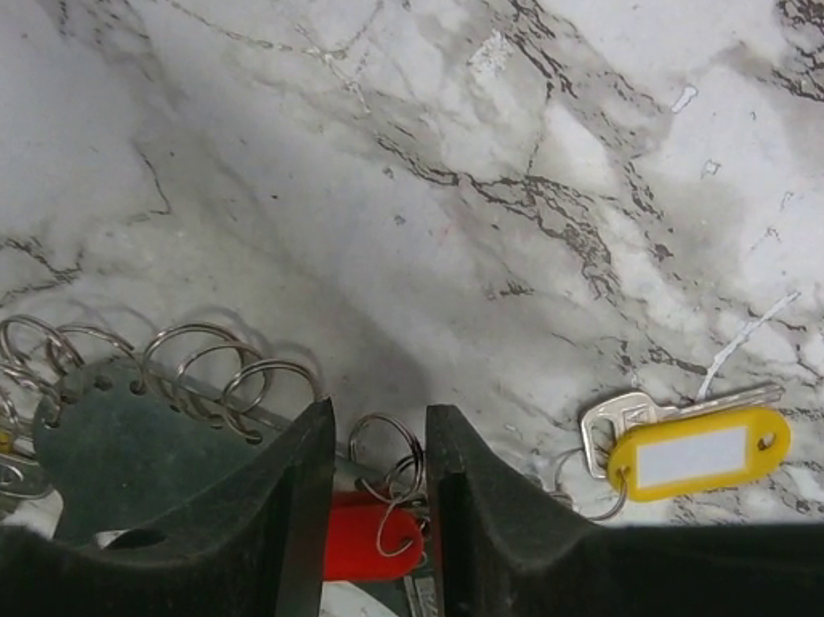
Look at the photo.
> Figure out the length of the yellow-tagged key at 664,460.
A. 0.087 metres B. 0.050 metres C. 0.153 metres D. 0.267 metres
B
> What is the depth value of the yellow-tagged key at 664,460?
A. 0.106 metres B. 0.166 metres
B
